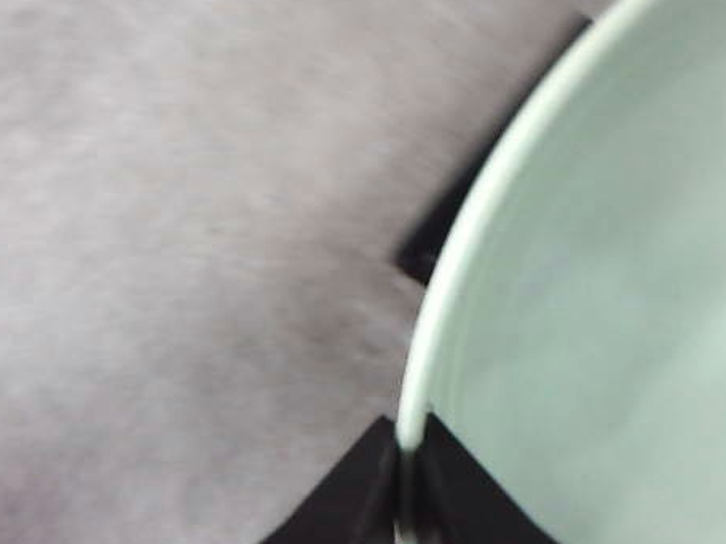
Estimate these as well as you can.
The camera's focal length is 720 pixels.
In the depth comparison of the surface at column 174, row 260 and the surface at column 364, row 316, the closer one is the surface at column 364, row 316.
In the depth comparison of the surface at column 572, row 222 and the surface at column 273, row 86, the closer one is the surface at column 572, row 222.
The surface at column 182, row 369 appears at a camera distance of 16.3 in.
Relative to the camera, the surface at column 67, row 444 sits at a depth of 17.4 in.
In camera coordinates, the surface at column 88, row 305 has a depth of 18.1 in.
